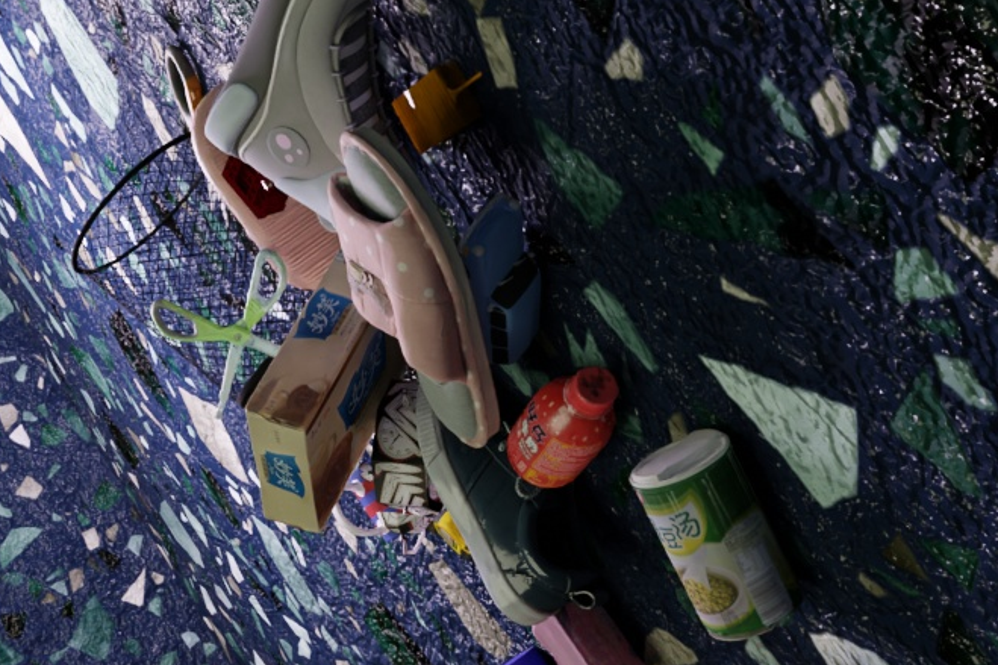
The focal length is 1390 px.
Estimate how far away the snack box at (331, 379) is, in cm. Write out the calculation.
Opposite edges: (340, 258), (311, 532)
True span across the line of sight ≈ 22.9 cm
Span in pixels = √((340 - 311)² + (532 - 258)²) = 276 px
Depth = focal length × true span / span in pixels = 1390 × 22.9 / 276 = 115.3 cm
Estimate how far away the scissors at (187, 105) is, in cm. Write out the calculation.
Opposite edges: (172, 43), (224, 201)
True span across the line of sight ≈ 16.8 cm
Span in pixels = √((224 - 172)² + (201 - 43)²) = 166 px
Depth = focal length × true span / span in pixels = 1390 × 16.8 / 166 = 140.7 cm
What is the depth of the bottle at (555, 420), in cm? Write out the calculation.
Opposite edges: (608, 371), (521, 480)
True span across the line of sight ≈ 10.0 cm
Span in pixels = √((608 - 521)² + (480 - 371)²) = 139 px
Depth = focal length × true span / span in pixels = 1390 × 10.0 / 139 = 100.0 cm
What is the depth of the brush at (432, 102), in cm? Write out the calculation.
Opposite edges: (400, 123), (483, 72)
True span across the line of sight ≈ 6.6 cm
Span in pixels = √((483 - 400)² + (123 - 72)²) = 97 px
Depth = focal length × true span / span in pixels = 1390 × 6.6 / 97 = 94.6 cm
